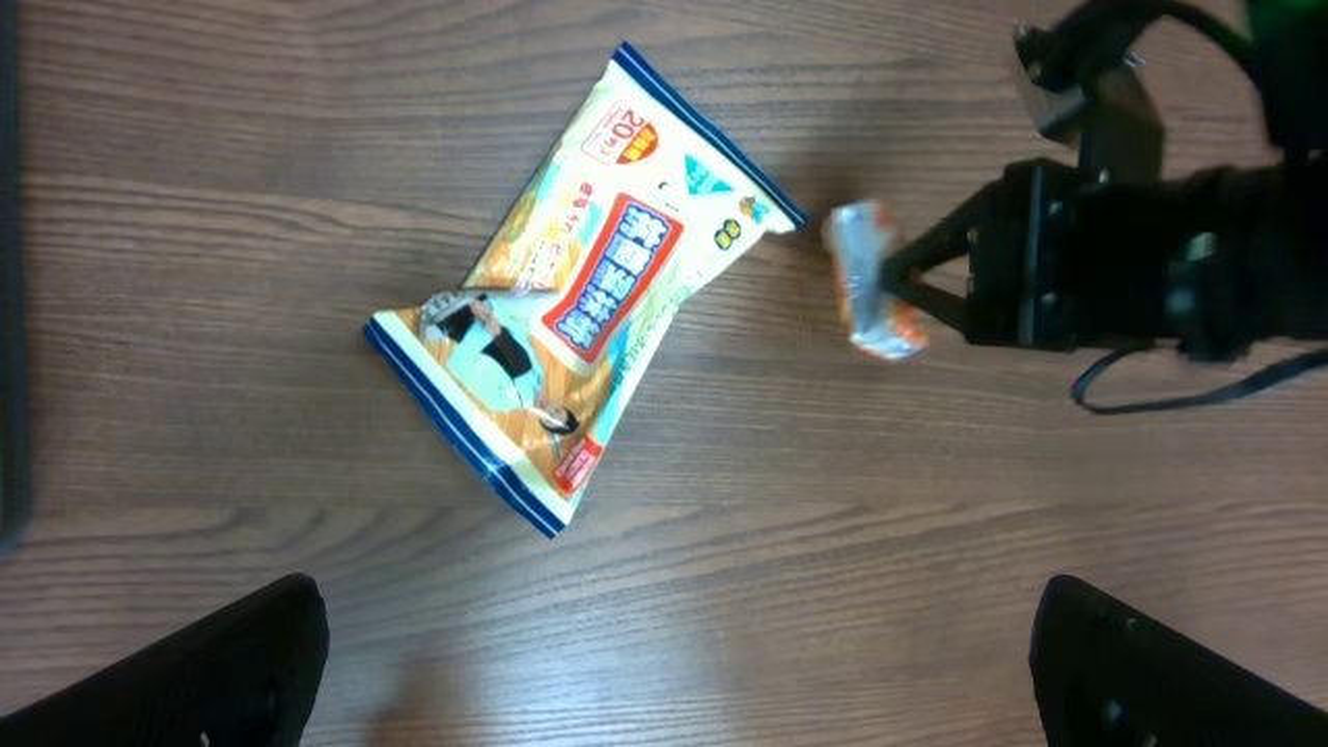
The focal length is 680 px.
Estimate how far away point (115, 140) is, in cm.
32.1
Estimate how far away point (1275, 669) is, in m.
0.530
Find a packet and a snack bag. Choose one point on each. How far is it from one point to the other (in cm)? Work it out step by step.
Packet: at (878, 318), depth ≈ 34.9 cm
Snack bag: at (519, 353), depth ≈ 32.8 cm
Offset in the image plane ≈ 18.2 cm
Depth offset = 34.9 - 32.8 = 2.1 cm
Straight-line distance = sqrt(offset in the image plane^2 + depth offset^2) = sqrt(18.2^2 + 2.1^2) = 18.3 cm
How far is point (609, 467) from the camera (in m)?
0.391
